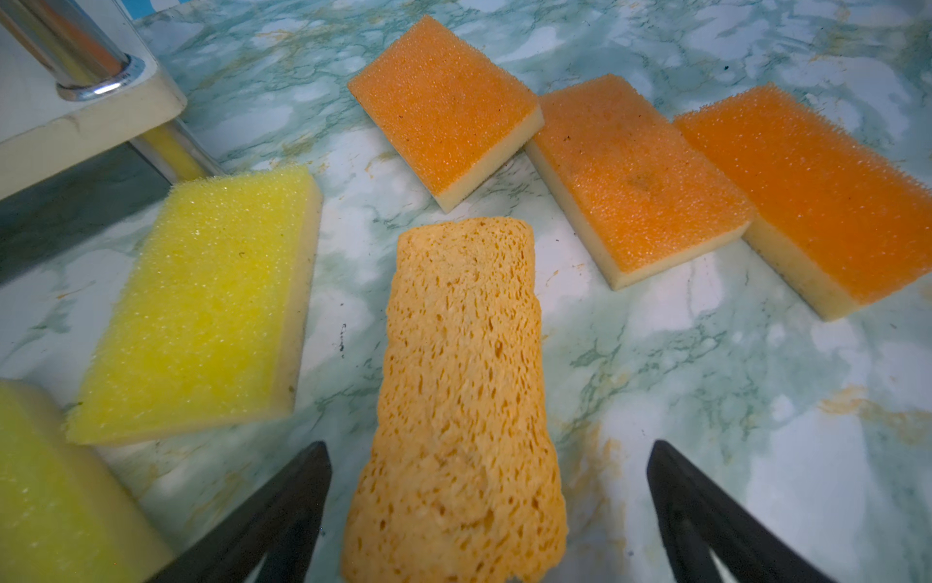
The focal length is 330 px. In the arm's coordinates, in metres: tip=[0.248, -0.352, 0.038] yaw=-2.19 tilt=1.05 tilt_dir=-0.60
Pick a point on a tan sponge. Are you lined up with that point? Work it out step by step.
Tan sponge: pixel (454, 353)
Going straight down, the gripper lands at: (483, 459)
Offset right in the picture ~ -0.009 m
Offset up in the picture ~ 0.028 m
Picture right, in the arm's axes = (cos(yaw), sin(yaw)) = (cos(-2.19), sin(-2.19)) = (-0.580, -0.814)
Picture up, in the arm's axes = (-sin(yaw), cos(yaw)) = (0.814, -0.580)
Move = offset right * picture right + offset up * picture up = -0.009 * (-0.580, -0.814) + 0.028 * (0.814, -0.580) = (0.028, -0.009) m
Target = tip + move = (0.248, -0.352) + (0.028, -0.009) = (0.276, -0.361) m
Length of the move = sqrt(0.028**2 + (-0.009)**2) = 0.029 m
Lined up (within 0.02 m)? 0.029 >= 0.02, so no
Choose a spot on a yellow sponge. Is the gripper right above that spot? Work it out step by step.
Yellow sponge: pixel (202, 302)
Going straight down, the gripper lands at: (483, 459)
Offset right in the picture ~ -0.114 m
Offset up in the picture ~ 0.055 m
Picture right, in the arm's axes = (cos(yaw), sin(yaw)) = (cos(-2.19), sin(-2.19)) = (-0.580, -0.814)
Picture up, in the arm's axes = (-sin(yaw), cos(yaw)) = (0.814, -0.580)
Move = offset right * picture right + offset up * picture up = -0.114 * (-0.580, -0.814) + 0.055 * (0.814, -0.580) = (0.111, 0.061) m
Target = tip + move = (0.248, -0.352) + (0.111, 0.061) = (0.359, -0.291) m
Length of the move = sqrt(0.111**2 + 0.061**2) = 0.127 m
Lined up (within 0.02 m)? 0.127 >= 0.02, so no
